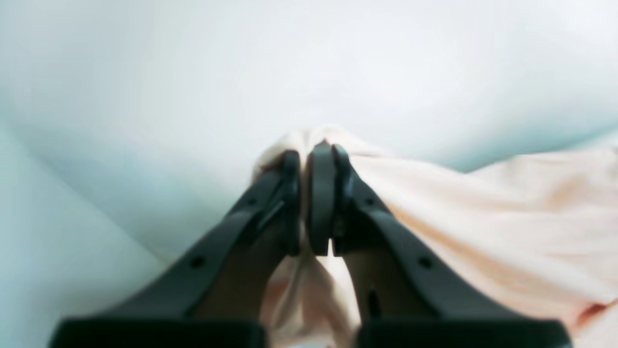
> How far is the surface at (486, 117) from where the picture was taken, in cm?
Roughly 56.1 centimeters from the viewpoint.
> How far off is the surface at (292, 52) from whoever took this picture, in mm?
Looks like 455 millimeters.
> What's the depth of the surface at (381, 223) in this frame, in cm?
7.7 centimeters from the camera.
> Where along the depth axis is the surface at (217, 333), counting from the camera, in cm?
It's roughly 4.0 centimeters from the lens.
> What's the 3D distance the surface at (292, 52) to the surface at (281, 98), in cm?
They're about 8.5 centimeters apart.
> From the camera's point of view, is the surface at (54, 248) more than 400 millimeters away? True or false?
True.
